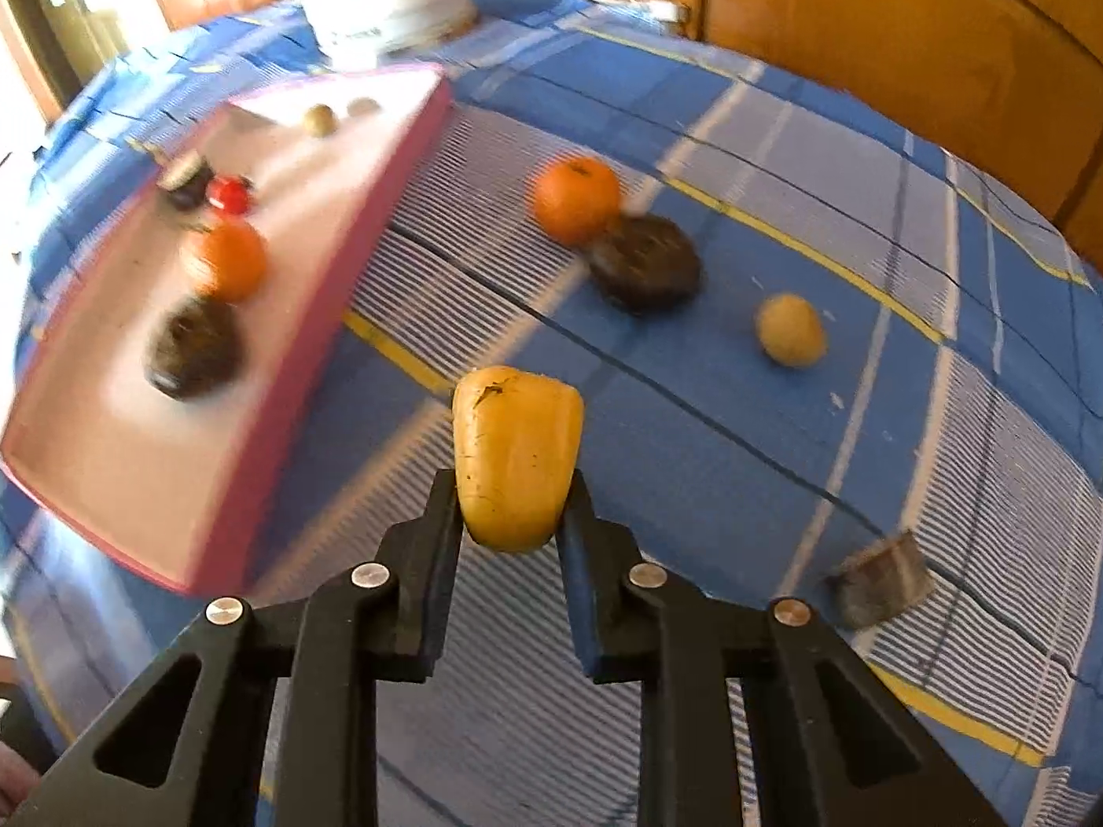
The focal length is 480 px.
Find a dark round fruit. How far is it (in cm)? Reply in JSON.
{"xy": [645, 264], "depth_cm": 17.4}
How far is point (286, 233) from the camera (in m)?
0.230
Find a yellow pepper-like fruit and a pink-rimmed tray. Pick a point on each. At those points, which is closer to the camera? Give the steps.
Yellow pepper-like fruit: at (515, 424), depth ≈ 10.4 cm
Pink-rimmed tray: at (165, 484), depth ≈ 15.8 cm
Comparison: 10.4 < 15.8
Closer: yellow pepper-like fruit
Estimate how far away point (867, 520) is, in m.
0.132
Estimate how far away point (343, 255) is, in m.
0.186
